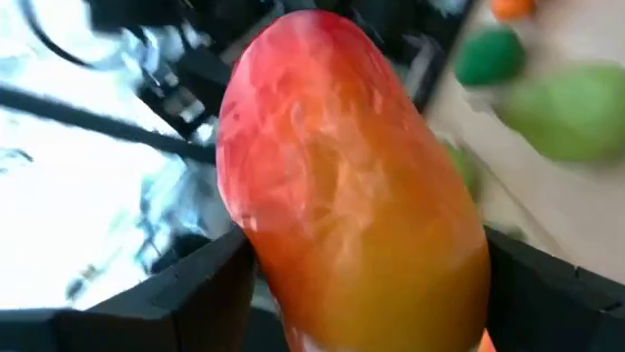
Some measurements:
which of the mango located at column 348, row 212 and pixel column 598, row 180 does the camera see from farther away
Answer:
pixel column 598, row 180
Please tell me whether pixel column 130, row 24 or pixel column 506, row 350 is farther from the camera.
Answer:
pixel column 130, row 24
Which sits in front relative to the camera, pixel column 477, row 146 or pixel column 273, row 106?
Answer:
pixel column 273, row 106
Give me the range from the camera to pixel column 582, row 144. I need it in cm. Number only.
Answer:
24.2
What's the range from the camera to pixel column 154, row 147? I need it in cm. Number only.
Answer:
71.7
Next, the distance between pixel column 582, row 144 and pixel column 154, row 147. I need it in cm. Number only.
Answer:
69.0
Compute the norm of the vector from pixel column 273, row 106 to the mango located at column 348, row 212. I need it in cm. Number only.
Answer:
3.2
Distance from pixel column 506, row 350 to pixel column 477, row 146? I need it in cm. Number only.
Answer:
40.9
